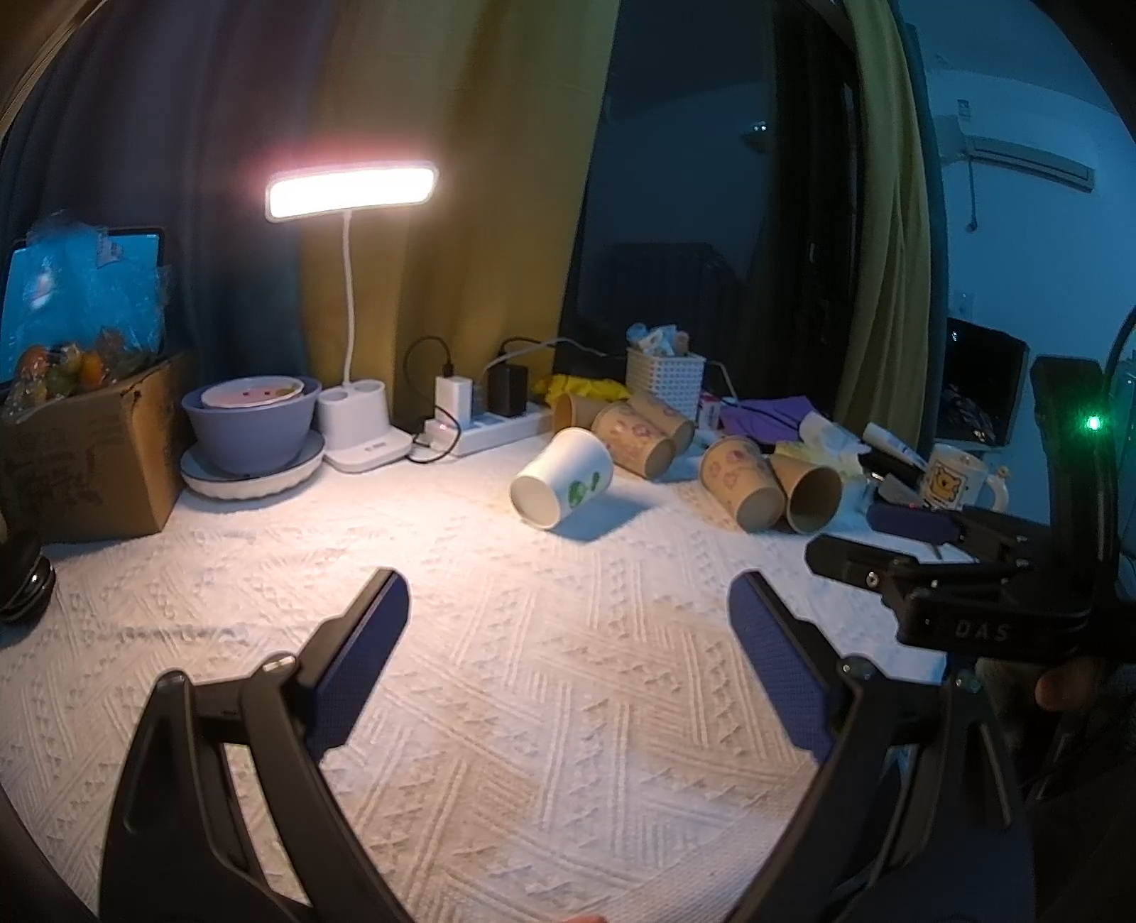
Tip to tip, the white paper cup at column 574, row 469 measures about 4.0 in.
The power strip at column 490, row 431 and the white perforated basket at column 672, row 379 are 11.4 in apart.
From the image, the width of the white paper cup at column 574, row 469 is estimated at 2.2 in.
